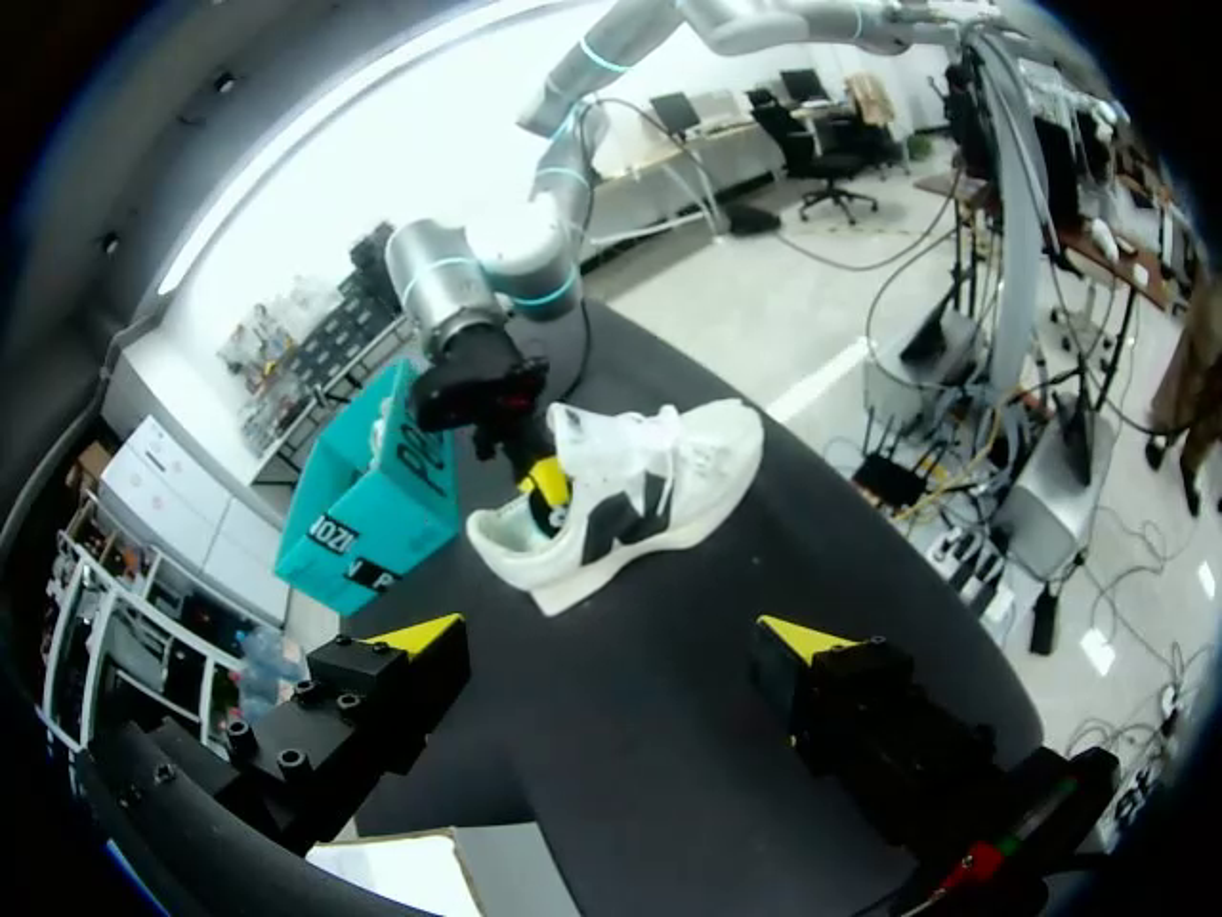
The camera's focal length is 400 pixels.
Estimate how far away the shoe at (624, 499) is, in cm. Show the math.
Real size ≈ 14.4 cm
Endpoints: (581, 410), (651, 553)
Size in the image = √((651 - 581)² + (553 - 410)²) = 159 px
Distance = focal length × real size / size in the image = 400 × 14.4 / 159 = 36.2 cm
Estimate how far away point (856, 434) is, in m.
1.059
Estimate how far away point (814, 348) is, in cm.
153.0
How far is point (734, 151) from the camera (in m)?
2.809
